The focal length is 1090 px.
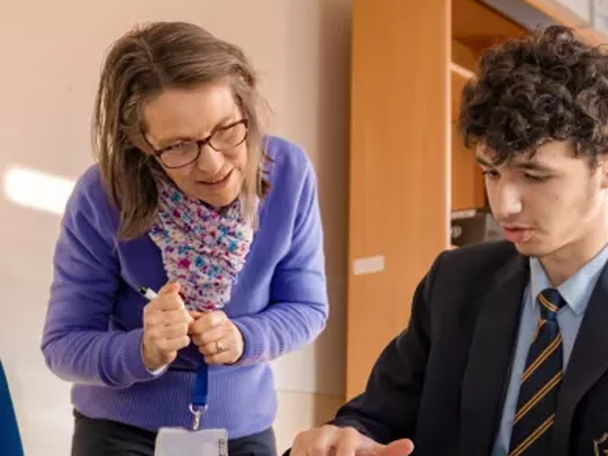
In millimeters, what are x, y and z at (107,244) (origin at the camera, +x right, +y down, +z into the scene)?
(-290, 24, 1607)

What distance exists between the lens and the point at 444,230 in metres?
2.95

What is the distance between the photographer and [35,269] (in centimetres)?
230

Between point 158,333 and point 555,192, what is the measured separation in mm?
538

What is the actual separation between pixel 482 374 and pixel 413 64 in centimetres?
191

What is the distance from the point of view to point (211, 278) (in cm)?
160

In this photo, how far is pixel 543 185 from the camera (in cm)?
135

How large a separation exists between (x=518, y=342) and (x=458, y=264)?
171 mm

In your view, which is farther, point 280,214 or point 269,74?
point 269,74

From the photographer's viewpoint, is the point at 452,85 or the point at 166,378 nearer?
the point at 166,378

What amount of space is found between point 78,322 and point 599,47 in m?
0.83

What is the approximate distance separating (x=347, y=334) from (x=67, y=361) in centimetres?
166

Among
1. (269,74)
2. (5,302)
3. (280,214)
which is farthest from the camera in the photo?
(269,74)

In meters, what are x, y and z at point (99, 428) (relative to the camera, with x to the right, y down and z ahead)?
(-0.30, 0.29, 1.59)

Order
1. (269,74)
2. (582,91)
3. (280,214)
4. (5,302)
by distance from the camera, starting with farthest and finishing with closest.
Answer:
(269,74)
(5,302)
(280,214)
(582,91)

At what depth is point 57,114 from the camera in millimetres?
2415

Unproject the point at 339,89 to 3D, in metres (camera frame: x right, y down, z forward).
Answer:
(0.11, -0.42, 3.33)

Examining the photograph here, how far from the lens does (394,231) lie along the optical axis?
306 centimetres

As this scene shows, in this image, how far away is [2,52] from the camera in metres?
2.29

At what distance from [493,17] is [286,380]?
54.5 inches

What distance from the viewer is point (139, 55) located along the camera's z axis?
1.58 meters

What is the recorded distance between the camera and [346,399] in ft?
10.4

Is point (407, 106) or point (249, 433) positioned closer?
point (249, 433)
